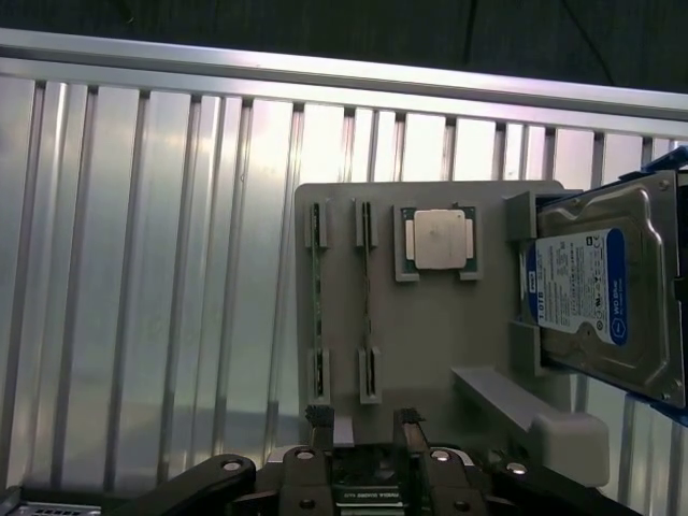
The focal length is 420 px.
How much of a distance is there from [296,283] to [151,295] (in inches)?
4.33

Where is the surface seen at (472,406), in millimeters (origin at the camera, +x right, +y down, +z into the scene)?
(98, 109, 319)

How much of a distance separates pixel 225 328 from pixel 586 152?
31.5 cm

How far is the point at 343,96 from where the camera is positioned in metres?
0.328

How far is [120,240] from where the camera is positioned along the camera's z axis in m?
0.318

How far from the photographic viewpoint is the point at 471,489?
86 millimetres

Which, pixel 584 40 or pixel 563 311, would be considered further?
pixel 584 40

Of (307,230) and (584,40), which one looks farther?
(584,40)

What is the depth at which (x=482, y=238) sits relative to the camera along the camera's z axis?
31.5cm

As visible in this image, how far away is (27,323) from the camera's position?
31.4 cm

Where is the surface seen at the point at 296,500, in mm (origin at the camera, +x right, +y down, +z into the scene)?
(-9, 46, 82)

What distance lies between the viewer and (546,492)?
8.6cm

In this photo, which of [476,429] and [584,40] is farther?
[584,40]

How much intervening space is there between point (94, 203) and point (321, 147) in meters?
0.178

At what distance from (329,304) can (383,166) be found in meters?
0.114

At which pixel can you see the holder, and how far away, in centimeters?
(430,344), 31.9 centimeters

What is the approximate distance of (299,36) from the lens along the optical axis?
1195 mm

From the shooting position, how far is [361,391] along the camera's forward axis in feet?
0.979

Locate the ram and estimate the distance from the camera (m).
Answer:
[366, 291], 0.315 m
